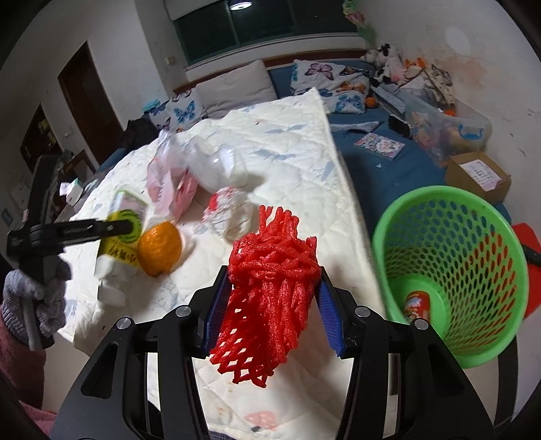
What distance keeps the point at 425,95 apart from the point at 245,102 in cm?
123.9

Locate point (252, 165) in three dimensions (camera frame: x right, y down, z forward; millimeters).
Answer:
(-34, -89, 341)

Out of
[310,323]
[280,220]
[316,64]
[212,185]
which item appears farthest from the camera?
[316,64]

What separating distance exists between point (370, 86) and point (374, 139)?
0.72 m

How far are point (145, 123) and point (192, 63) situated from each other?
3.596ft

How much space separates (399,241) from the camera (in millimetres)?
296

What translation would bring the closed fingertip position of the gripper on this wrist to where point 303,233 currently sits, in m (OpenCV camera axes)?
(0.032, -0.020, 0.089)

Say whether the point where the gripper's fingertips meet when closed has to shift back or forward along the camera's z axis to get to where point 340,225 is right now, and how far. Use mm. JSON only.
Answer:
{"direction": "forward", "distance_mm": 84}

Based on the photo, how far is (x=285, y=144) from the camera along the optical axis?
0.36 m

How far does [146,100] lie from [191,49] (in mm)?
914

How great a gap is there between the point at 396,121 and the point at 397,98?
0.845ft

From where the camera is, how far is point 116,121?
1.75 metres

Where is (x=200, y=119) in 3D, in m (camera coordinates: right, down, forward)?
(-0.604, -0.826, 1.531)

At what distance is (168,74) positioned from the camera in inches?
62.29

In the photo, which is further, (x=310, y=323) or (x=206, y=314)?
(x=310, y=323)

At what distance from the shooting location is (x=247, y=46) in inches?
67.36

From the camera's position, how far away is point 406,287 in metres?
0.37

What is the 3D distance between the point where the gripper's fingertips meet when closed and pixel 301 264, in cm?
2.9

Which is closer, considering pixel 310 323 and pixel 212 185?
pixel 310 323

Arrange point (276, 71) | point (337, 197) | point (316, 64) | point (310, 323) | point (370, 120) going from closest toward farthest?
1. point (310, 323)
2. point (337, 197)
3. point (370, 120)
4. point (316, 64)
5. point (276, 71)

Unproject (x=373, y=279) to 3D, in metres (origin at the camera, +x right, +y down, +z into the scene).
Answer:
(0.089, 0.054, 0.163)

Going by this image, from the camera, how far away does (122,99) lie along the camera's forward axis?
155.3 cm

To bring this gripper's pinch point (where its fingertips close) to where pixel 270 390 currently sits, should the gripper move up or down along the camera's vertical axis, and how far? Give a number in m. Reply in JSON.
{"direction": "down", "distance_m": 0.093}

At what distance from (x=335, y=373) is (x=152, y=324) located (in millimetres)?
130

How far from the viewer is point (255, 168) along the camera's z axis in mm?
330

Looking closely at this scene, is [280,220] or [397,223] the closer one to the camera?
[280,220]

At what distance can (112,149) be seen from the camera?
79.86 inches
